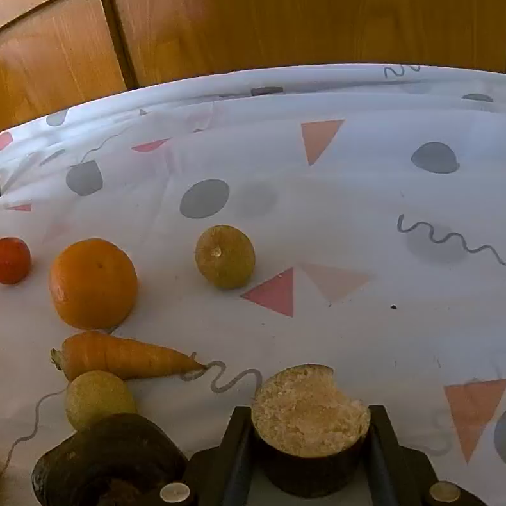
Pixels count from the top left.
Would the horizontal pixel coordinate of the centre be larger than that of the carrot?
Yes
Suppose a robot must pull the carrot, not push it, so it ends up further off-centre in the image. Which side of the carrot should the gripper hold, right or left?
Left
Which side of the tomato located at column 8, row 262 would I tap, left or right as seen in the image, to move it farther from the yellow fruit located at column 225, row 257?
Right
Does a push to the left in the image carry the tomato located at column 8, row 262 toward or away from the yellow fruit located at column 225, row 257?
Away from
